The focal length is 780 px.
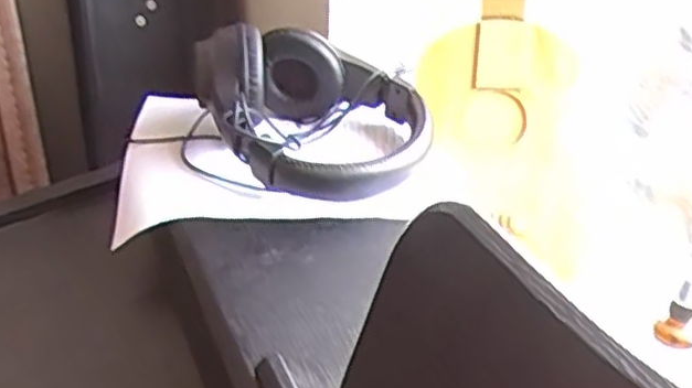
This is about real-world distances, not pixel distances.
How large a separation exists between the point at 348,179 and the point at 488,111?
190 millimetres

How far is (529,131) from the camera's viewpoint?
0.695m

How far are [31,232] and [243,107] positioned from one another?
23.6cm

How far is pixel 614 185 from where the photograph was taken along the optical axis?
2.371 feet

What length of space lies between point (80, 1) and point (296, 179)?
0.639m

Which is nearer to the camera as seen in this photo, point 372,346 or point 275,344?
point 372,346

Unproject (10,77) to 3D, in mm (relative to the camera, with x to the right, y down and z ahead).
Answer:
(-439, -152, 1040)

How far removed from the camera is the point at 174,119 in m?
0.708

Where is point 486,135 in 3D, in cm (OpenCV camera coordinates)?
(12.5, -5.3, 69.5)

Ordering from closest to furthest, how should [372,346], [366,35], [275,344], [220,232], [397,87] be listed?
1. [372,346]
2. [275,344]
3. [220,232]
4. [397,87]
5. [366,35]

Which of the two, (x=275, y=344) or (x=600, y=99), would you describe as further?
(x=600, y=99)

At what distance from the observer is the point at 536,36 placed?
0.689 meters

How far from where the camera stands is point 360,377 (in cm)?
38.1

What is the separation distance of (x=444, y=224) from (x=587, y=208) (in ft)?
1.388

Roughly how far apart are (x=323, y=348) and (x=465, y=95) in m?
0.331

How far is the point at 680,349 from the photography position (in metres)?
0.614

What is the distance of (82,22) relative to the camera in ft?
3.546

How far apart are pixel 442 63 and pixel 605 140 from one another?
0.166m

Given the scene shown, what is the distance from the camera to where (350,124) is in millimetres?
682

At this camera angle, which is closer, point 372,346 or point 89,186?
point 372,346

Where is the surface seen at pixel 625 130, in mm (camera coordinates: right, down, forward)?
(257, -58, 714)

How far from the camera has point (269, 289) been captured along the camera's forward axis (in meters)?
0.487

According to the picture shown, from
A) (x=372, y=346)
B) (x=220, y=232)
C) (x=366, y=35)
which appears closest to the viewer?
(x=372, y=346)
